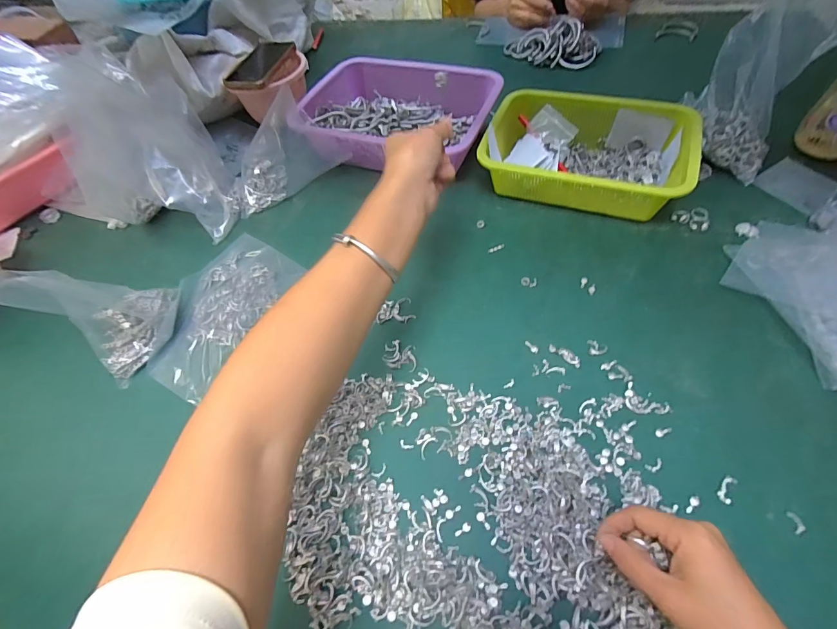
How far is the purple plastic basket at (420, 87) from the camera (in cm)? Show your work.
Edges: (298, 104), (487, 119)
True size ≈ 31.5 cm
Size in pixels = √((487 - 298)² + (119 - 104)²) = 190 px
Focal length ≈ 390 px
Depth = focal length × true size / size in pixels = 390 × 31.5 / 190 = 64.7 cm
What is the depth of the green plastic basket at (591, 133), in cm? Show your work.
Edges: (479, 143), (700, 167)
True size ≈ 31.8 cm
Size in pixels = √((700 - 479)² + (167 - 143)²) = 222 px
Depth = focal length × true size / size in pixels = 390 × 31.8 / 222 = 55.9 cm
